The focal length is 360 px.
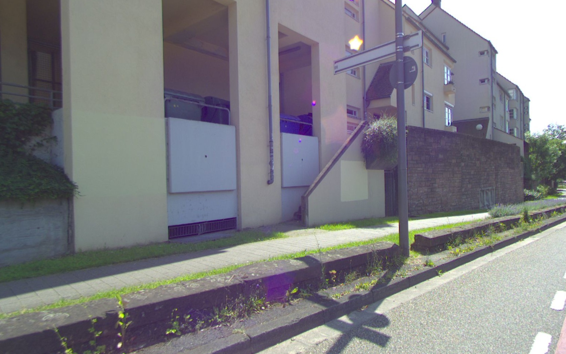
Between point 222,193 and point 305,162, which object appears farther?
point 305,162

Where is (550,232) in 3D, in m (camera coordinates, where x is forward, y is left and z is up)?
(11.29, -8.32, -1.66)

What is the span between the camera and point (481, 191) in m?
20.0

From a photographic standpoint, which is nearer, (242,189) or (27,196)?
(27,196)

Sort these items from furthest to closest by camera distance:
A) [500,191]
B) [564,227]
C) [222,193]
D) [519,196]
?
[519,196], [500,191], [564,227], [222,193]

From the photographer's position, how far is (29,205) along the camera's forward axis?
19.1 ft

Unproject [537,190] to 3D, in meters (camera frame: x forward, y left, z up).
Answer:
(36.48, -25.51, -1.30)

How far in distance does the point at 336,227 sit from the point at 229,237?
127 inches

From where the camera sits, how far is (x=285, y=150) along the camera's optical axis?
11.0 meters

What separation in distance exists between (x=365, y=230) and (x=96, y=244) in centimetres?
613

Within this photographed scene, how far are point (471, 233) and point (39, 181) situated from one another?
29.2ft

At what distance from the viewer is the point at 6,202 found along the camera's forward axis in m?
5.59

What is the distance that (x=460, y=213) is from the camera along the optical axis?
51.3 ft

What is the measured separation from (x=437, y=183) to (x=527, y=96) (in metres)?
54.2

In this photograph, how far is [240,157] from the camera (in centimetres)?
951

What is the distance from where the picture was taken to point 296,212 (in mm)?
11404

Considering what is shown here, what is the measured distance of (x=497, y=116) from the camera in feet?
126

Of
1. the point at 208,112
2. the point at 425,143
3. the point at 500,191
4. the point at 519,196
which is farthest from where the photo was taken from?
the point at 519,196

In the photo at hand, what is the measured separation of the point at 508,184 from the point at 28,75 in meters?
26.6

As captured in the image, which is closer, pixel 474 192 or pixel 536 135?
pixel 474 192

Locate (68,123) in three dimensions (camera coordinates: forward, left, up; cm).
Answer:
(641, 379, 91)

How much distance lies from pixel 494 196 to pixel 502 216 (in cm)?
1247

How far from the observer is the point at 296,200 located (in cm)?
1145
